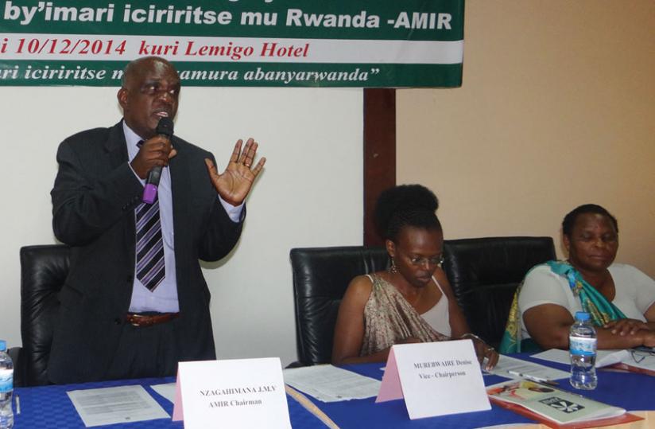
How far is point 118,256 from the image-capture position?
2225mm

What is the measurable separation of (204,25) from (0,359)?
1922mm

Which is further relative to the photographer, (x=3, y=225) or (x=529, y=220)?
(x=529, y=220)

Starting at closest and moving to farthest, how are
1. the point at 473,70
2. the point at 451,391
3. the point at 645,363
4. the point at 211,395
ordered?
the point at 211,395, the point at 451,391, the point at 645,363, the point at 473,70

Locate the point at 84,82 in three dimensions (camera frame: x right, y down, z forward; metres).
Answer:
(-0.99, -0.54, 3.10)

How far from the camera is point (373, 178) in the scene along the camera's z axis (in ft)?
11.7

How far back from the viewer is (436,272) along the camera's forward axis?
2760mm

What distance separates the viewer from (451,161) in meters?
3.76

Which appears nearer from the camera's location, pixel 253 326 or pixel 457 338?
pixel 457 338

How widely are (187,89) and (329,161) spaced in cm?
72

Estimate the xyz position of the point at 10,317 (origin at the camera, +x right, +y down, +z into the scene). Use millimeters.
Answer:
(-1283, 415, 3070)

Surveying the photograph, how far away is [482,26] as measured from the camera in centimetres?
379

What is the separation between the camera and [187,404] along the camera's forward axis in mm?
1492

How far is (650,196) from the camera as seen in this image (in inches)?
165

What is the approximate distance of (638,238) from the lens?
13.6ft

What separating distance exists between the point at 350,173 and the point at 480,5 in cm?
110

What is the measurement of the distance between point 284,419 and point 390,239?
1093mm

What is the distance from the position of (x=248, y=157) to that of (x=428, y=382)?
972 millimetres

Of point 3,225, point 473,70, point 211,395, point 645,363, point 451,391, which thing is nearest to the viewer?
point 211,395

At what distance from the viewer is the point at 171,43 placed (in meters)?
3.17

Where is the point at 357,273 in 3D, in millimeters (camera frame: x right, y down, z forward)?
(106, 209, 2699)

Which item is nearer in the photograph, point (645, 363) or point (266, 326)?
point (645, 363)

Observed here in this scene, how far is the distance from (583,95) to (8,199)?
9.39ft
